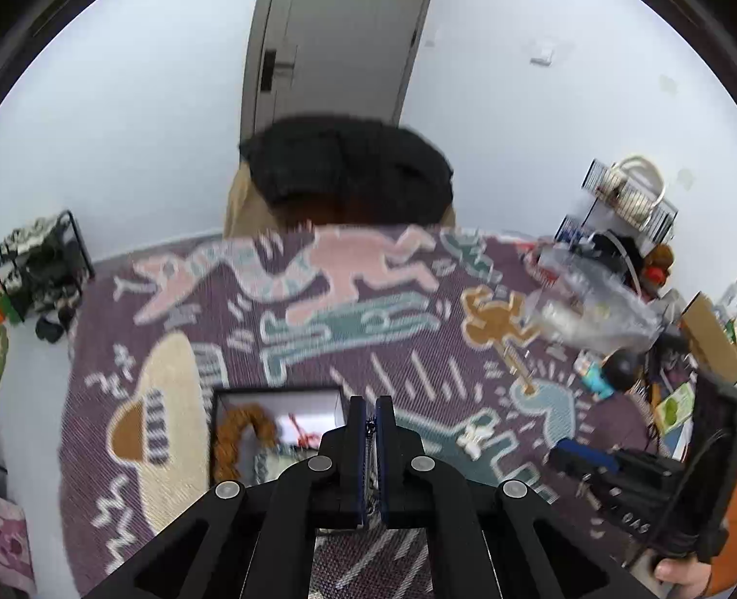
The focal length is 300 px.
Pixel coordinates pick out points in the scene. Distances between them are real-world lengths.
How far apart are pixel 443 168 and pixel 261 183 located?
41.8cm

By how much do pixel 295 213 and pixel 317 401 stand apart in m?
0.428

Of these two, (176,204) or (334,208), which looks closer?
(334,208)

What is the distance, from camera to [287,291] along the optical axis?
0.373m

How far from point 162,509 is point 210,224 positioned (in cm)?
166.9

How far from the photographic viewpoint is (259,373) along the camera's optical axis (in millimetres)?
279

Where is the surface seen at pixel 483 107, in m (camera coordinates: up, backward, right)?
(0.822, -0.998, 0.477)

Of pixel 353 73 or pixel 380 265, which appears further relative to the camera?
pixel 353 73

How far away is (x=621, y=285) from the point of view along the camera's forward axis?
383 millimetres

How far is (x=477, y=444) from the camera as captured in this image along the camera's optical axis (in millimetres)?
256

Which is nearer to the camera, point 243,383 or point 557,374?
point 243,383

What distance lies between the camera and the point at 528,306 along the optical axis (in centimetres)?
40.6

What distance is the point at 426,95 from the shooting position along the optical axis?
128.5cm

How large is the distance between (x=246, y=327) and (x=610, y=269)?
0.597 meters

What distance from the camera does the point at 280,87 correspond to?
3.790 feet

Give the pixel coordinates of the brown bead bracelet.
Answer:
[240,429]

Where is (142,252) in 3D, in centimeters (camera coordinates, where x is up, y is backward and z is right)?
(31.1, -136.6, -131.5)

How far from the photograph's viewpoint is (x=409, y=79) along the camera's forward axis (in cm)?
135.3
